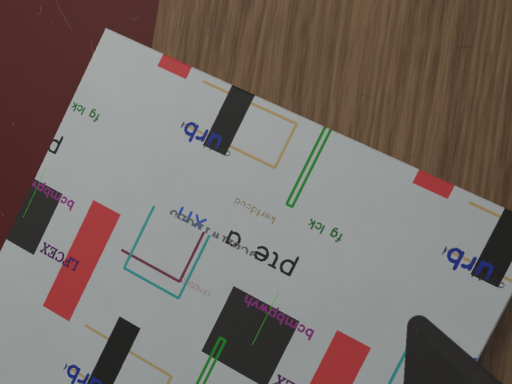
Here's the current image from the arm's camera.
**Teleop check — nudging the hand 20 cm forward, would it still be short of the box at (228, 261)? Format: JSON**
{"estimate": false}

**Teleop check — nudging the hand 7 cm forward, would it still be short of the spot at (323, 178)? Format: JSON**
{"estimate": true}

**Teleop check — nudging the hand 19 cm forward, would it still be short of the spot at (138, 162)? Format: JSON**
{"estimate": false}

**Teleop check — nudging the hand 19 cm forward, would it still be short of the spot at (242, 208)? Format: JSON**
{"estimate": false}

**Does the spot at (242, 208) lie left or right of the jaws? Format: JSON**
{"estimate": "right"}

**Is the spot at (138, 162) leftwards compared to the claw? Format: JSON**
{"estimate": true}

